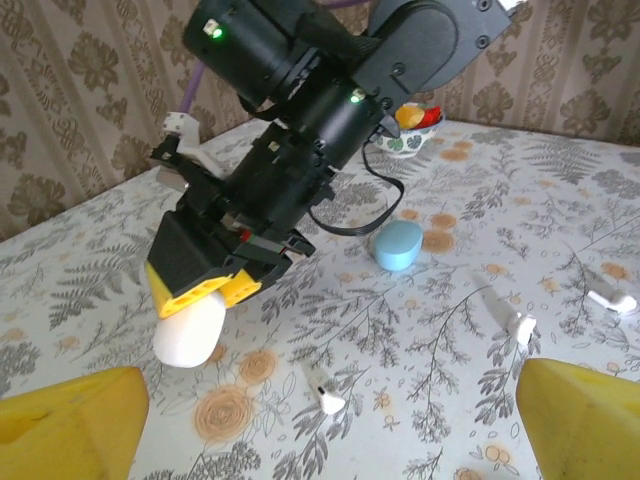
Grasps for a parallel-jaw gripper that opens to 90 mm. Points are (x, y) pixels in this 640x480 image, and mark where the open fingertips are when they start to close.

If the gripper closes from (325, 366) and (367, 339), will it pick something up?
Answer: No

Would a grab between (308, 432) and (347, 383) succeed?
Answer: Yes

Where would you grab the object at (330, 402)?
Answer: [[316, 428], [339, 386]]

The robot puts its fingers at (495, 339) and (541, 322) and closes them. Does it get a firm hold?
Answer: Yes

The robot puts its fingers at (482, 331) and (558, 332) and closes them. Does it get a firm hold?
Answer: Yes

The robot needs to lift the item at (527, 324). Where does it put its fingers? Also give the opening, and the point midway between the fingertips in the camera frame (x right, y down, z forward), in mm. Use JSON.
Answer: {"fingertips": [[484, 331], [554, 329]], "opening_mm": 54, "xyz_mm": [153, 70, 302]}

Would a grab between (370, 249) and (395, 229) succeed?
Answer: No

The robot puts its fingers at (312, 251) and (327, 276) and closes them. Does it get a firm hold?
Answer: No

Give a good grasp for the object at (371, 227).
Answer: [[372, 235], [388, 249]]

